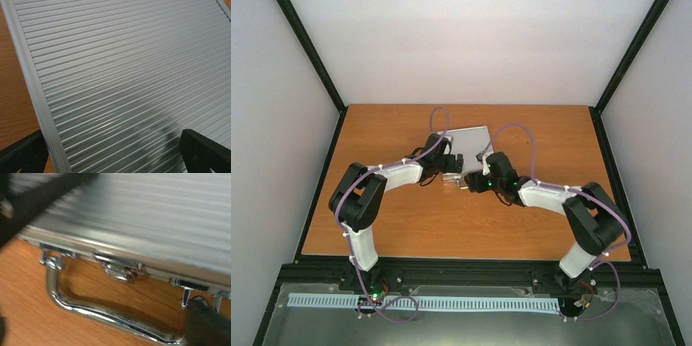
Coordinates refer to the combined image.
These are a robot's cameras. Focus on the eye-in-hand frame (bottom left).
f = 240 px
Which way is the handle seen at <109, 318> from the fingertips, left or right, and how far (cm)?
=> right by 1.0 centimetres
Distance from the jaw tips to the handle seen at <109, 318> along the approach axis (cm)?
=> roughly 4.7 centimetres
